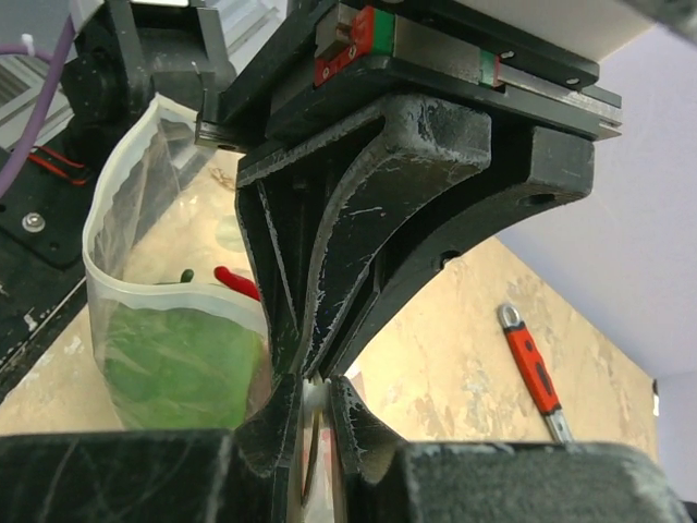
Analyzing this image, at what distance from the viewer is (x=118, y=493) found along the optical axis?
0.096 feet

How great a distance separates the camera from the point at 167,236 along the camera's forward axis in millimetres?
371

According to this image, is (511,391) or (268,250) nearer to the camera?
(268,250)

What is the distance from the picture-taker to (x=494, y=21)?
0.280ft

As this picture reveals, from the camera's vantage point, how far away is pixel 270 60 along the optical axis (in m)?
0.11

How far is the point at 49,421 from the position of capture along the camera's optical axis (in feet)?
0.92

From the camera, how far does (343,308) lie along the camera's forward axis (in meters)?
0.14

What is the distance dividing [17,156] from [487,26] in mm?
261

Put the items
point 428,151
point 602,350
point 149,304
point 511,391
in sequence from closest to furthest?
point 428,151 < point 149,304 < point 511,391 < point 602,350

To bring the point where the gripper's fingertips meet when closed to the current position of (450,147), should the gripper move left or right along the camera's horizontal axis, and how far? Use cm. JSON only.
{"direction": "right", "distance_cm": 2.8}

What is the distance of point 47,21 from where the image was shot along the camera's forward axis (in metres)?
0.37

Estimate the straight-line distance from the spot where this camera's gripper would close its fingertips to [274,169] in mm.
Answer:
66

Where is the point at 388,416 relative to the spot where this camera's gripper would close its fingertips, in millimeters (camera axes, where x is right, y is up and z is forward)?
(45, -103, 284)

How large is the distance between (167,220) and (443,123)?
0.33 meters

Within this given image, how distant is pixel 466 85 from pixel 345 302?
69 mm

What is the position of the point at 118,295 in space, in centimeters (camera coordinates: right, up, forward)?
(-9.5, -1.4, 18.9)

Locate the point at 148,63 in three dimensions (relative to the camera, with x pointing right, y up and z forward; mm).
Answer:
(-110, 109, 254)

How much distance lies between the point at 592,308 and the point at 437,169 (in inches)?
27.81

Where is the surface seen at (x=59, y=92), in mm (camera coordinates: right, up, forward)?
(-223, 130, 351)

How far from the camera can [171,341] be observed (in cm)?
20.5

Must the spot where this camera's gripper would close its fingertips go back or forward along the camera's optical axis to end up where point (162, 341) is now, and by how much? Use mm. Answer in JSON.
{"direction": "forward", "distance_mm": 60}

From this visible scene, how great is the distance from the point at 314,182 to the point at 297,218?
0.61 inches

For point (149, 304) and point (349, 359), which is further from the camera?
point (149, 304)

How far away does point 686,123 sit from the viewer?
0.49 m

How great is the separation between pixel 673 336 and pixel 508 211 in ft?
2.41

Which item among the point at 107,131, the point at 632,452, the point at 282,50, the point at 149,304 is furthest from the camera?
the point at 107,131

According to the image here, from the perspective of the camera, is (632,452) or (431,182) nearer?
(632,452)
